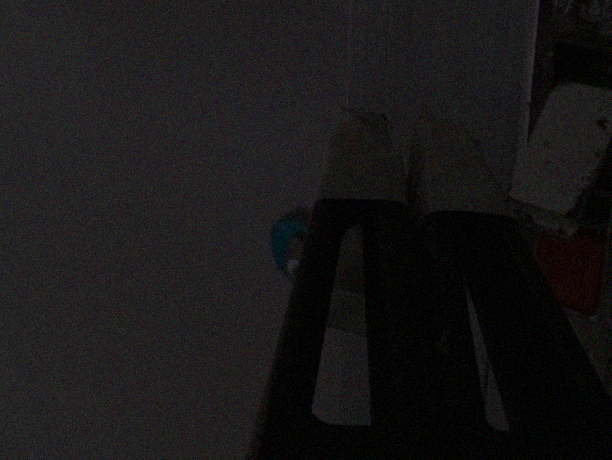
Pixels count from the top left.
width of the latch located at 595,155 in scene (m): 0.014
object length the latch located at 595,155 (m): 0.028
